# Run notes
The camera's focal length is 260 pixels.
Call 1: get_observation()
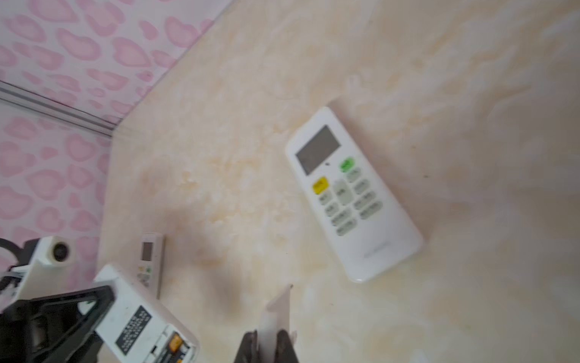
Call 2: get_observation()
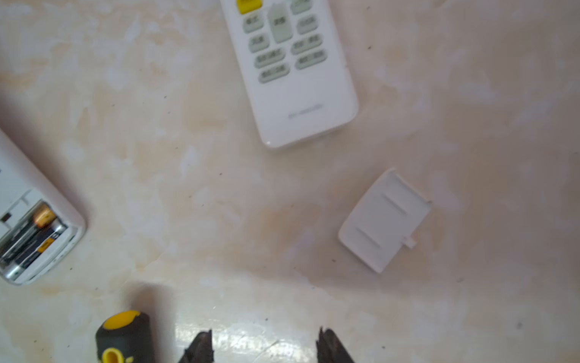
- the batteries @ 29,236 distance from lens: 13.2 cm.
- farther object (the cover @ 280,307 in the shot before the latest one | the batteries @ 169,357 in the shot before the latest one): The batteries.
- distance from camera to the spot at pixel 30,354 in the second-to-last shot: 19.0 cm.
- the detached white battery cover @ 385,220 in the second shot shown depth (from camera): 15.3 cm.
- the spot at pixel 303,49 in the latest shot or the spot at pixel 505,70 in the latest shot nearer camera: The spot at pixel 303,49 in the latest shot.
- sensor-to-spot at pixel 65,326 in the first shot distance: 22.1 cm.
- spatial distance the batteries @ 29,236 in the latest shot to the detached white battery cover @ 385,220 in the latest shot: 20.8 cm.
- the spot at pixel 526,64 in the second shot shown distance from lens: 16.5 cm.
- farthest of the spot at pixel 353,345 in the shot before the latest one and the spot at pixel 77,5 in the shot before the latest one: The spot at pixel 77,5 in the shot before the latest one.
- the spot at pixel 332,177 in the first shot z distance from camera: 20.9 cm.
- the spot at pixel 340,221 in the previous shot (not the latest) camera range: 19.6 cm.
